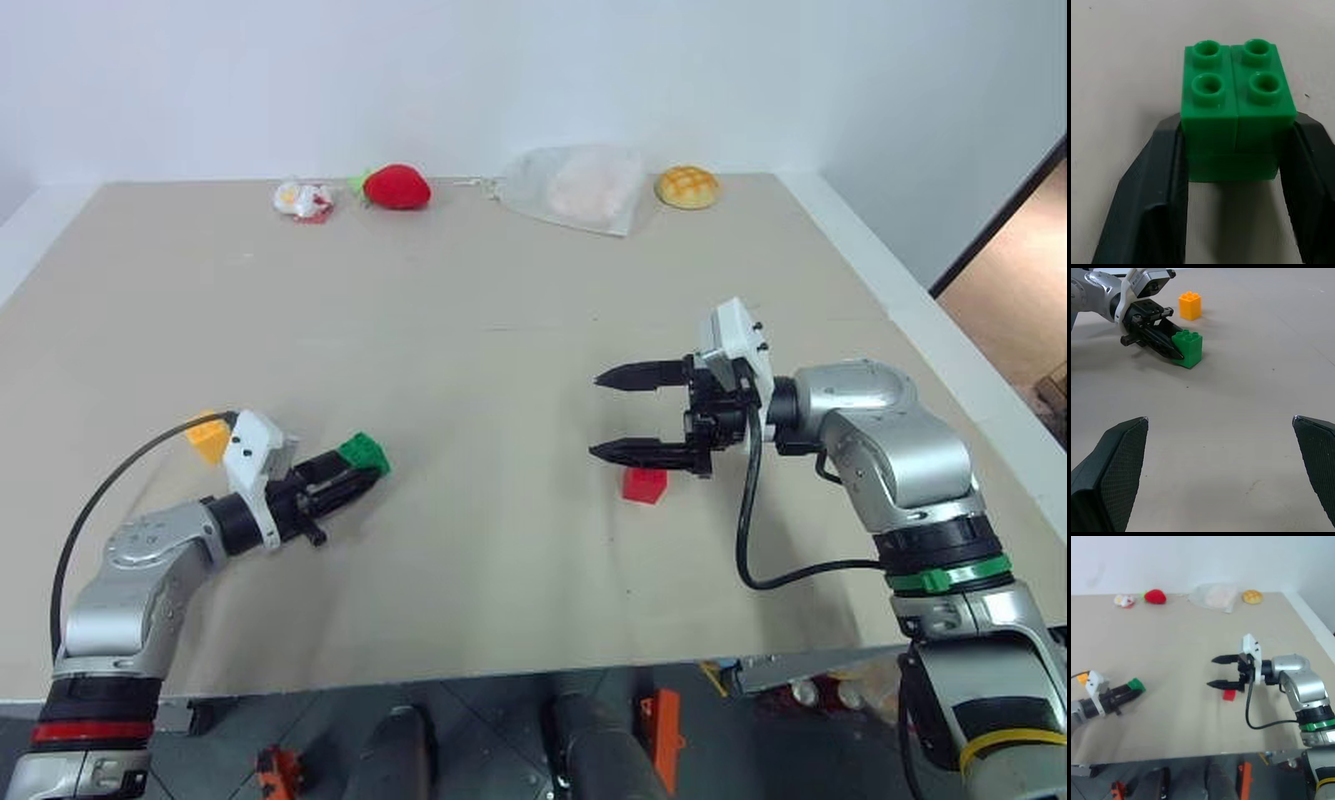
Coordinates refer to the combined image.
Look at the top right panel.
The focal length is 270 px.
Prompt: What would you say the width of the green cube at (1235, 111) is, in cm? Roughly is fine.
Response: It measures about 3cm.

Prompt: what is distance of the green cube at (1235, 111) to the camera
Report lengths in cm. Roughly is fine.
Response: The depth is 7cm.

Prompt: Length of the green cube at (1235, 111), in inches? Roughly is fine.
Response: Probably 2in.

